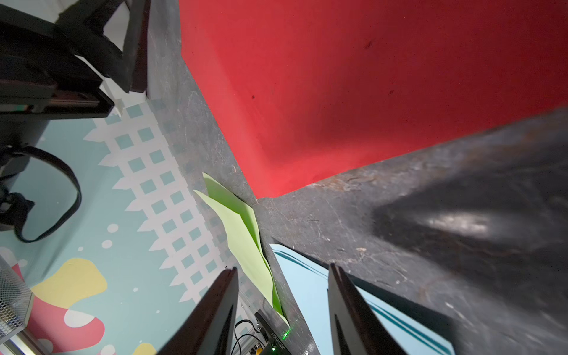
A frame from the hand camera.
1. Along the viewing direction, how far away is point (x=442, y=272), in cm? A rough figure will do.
About 8 cm.
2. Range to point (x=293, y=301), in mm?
Around 241 mm.
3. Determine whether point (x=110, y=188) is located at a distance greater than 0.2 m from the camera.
Yes.
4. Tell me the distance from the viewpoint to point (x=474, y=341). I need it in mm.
Roughly 80 mm from the viewpoint.
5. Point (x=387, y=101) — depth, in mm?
The depth is 67 mm.
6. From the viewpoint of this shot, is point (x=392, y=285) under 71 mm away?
No.
